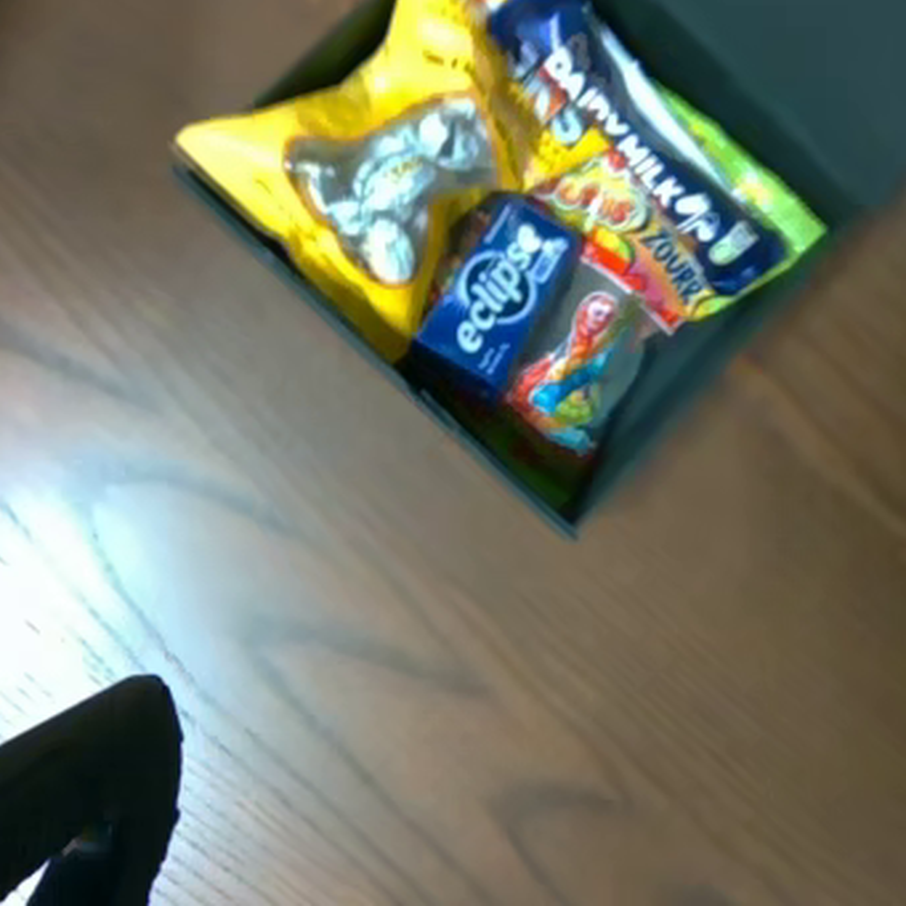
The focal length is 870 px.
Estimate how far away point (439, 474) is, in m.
0.391
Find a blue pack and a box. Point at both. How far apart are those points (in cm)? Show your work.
Blue pack: pixel (519, 245), depth ~ 35.0 cm
Box: pixel (814, 43), depth ~ 36.4 cm
Offset in the image plane ~ 15.2 cm
Depth offset = 36.4 - 35.0 = 1.4 cm
Distance = sqrt(offset in the image plane**2 + depth offset**2) = sqrt(15.2**2 + 1.4**2) = 15.3 cm
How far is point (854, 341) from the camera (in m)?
0.426
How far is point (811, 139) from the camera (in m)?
0.340
